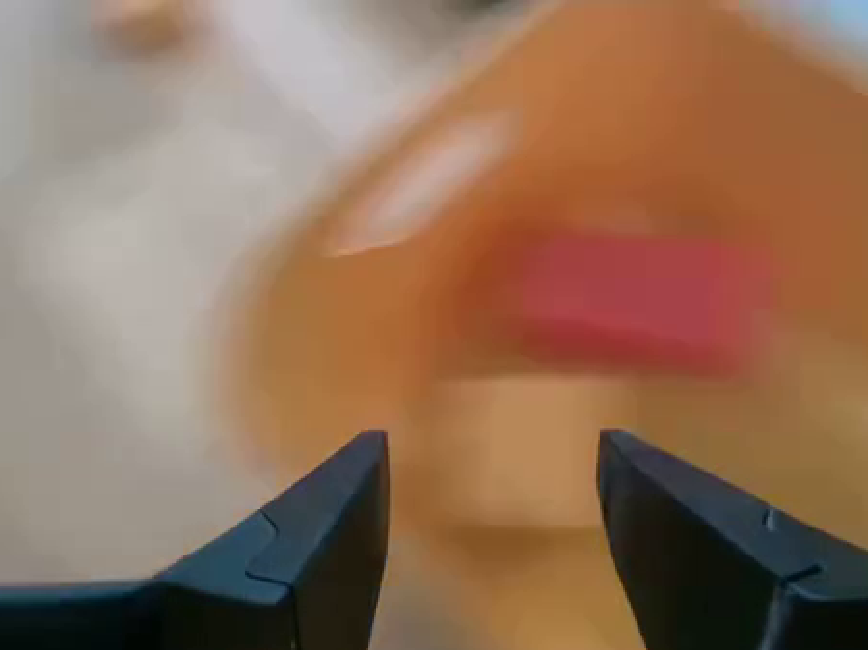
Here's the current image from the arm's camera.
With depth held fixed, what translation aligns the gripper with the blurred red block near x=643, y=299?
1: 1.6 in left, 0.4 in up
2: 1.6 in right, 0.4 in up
2
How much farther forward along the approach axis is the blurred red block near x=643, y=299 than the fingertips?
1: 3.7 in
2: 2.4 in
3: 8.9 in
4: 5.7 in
2
